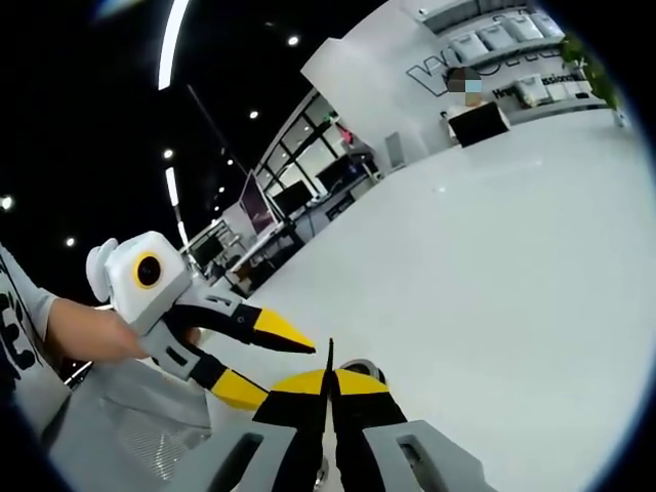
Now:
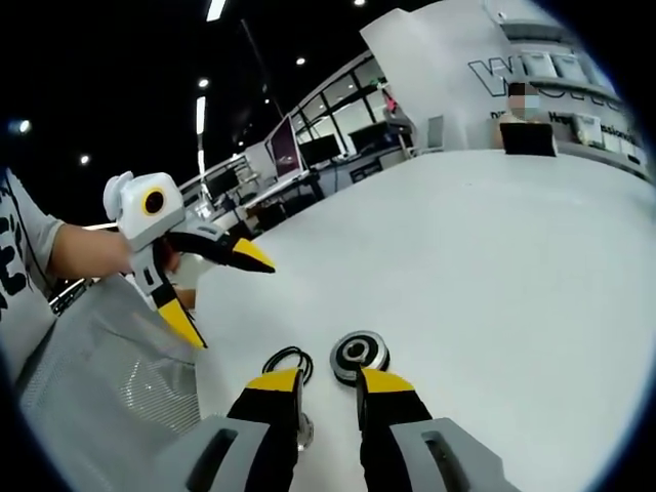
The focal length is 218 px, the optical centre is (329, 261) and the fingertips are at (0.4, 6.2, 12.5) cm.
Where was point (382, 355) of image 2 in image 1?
[375, 376]
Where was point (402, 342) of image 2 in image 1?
[397, 361]
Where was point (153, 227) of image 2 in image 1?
[155, 301]
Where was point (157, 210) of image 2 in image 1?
[155, 280]
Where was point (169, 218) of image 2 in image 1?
[173, 287]
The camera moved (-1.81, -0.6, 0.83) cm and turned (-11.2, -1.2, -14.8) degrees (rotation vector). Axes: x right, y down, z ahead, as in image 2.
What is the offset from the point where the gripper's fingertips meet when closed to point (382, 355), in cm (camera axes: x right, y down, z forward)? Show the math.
In image 1: (375, 376)
Lens distortion: too large to triangulate
Depth ≈ 13.5 cm
Right of the camera ≈ 3.6 cm
Down from the camera ≈ 6.4 cm
Offset = (right, down, depth) - fingertips = (3.6, 6.4, 13.5) - (0.4, 6.2, 12.5) = (3.2, 0.2, 1.0) cm
Between the fingers? maybe
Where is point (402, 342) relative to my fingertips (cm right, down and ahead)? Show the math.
In image 1: (397, 361)
Lens distortion: too large to triangulate
Depth ≈ 15.7 cm
Right of the camera ≈ 5.7 cm
Down from the camera ≈ 6.5 cm
Offset = (right, down, depth) - fingertips = (5.7, 6.5, 15.7) - (0.4, 6.2, 12.5) = (5.3, 0.3, 3.2) cm
Between the fingers? no
